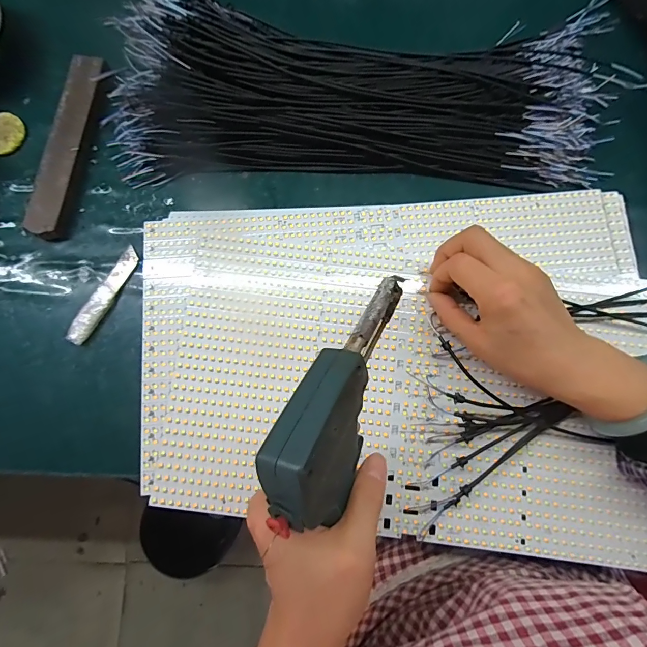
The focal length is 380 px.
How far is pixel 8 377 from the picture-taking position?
35.6 cm

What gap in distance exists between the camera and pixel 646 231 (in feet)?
1.25

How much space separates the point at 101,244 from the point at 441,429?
369 mm

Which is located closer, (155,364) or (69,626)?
(155,364)

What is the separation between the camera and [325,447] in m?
0.18

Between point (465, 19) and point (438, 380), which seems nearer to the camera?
point (438, 380)

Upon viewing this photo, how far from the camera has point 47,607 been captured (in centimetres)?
95.2

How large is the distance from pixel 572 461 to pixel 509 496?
59mm

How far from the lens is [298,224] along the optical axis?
1.129 feet

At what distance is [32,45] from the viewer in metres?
0.45

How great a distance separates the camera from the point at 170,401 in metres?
0.31

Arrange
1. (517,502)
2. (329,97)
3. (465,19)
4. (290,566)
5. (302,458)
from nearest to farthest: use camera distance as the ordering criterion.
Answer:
(302,458)
(290,566)
(517,502)
(329,97)
(465,19)

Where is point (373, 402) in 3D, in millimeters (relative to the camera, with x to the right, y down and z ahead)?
(41, 65, 313)

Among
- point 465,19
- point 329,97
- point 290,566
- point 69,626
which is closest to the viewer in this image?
point 290,566

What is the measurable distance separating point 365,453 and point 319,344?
9.7 cm

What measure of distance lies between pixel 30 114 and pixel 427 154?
430 millimetres

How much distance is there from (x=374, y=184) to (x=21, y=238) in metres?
0.37

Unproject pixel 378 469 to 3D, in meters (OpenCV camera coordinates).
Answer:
(0.034, 0.090, 0.232)

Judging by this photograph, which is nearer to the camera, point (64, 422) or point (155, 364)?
point (155, 364)

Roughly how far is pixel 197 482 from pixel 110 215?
0.28 m

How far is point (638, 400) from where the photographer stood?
0.25 metres

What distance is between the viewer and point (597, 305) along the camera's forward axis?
32.4cm

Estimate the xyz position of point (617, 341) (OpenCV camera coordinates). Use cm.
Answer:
(25.0, 1.5, 32.0)
